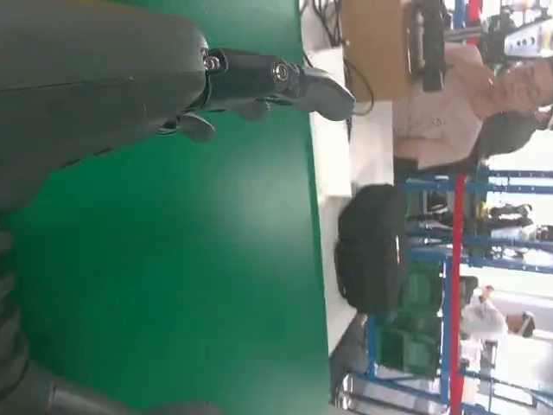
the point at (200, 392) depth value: 43.4 centimeters
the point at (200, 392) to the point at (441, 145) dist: 128.7 centimeters
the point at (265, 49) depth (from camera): 51.7 centimeters
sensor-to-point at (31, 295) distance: 26.1 centimeters
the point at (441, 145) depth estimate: 141.5 centimeters
